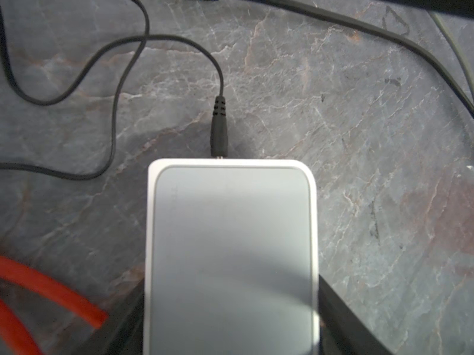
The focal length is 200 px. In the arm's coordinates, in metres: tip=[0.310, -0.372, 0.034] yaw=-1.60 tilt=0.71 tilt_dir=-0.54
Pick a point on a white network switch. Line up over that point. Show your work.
White network switch: at (230, 245)
Going straight down, the gripper lands at: (224, 290)
Offset right in the picture ≈ -0.007 m (measured in the arm's xy plane; from this camera angle, the point appears right of the landing spot)
Offset up in the picture ≈ 0.023 m
Picture right, in the arm's axes = (cos(yaw), sin(yaw)) = (cos(-1.60), sin(-1.60)) = (-0.029, -1.000)
Picture up, in the arm's axes = (-sin(yaw), cos(yaw)) = (1.000, -0.029)
Move = offset right · picture right + offset up · picture up = -0.007 · (-0.029, -1.000) + 0.023 · (1.000, -0.029) = (0.023, 0.006) m
New position = tip + move = (0.310, -0.372) + (0.023, 0.006) = (0.333, -0.366) m
Distance to move = √(0.023² + 0.006²) = 0.024 m
Lined up to begin with (within 0.02 m)? 0.024 ≥ 0.02, so no
